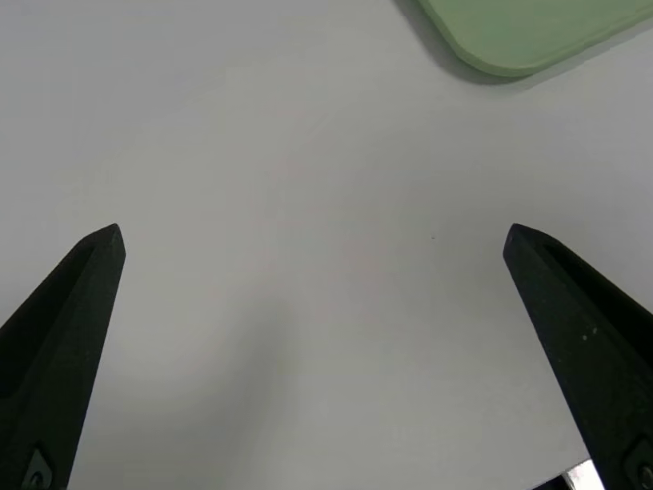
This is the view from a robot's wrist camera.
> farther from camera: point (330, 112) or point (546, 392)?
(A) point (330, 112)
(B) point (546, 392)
(A) point (330, 112)
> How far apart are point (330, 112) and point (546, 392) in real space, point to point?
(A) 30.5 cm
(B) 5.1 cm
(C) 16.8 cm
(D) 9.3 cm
(C) 16.8 cm
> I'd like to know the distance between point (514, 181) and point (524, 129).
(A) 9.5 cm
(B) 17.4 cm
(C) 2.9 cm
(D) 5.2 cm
(C) 2.9 cm
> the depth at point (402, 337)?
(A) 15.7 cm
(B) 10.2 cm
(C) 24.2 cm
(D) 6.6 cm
(C) 24.2 cm
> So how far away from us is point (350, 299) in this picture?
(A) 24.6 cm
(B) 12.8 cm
(A) 24.6 cm
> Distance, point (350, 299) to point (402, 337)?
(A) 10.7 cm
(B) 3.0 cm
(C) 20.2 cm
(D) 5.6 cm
(B) 3.0 cm
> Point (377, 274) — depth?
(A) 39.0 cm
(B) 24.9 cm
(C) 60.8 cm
(B) 24.9 cm
